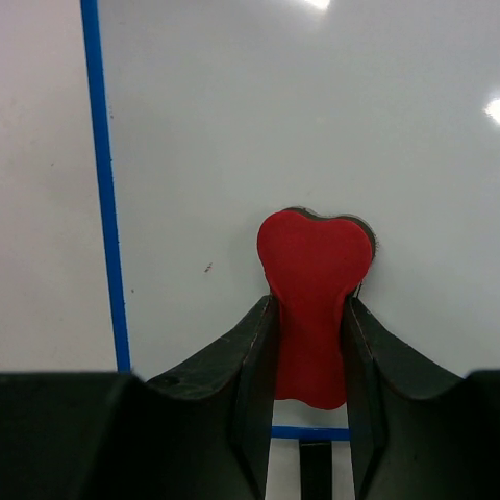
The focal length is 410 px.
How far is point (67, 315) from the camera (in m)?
0.220
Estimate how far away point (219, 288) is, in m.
0.163
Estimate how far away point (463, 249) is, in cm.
15.2
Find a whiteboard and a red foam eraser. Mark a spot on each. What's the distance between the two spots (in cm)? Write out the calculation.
Whiteboard: at (476, 127), depth ≈ 14.3 cm
Red foam eraser: at (317, 257), depth ≈ 13.2 cm
Difference in the image plane ≈ 7.2 cm
Depth difference = 14.3 - 13.2 = 1.1 cm
Total distance = √(difference in the image plane² + depth difference²) = √(7.2² + 1.1²) = 7.3 cm
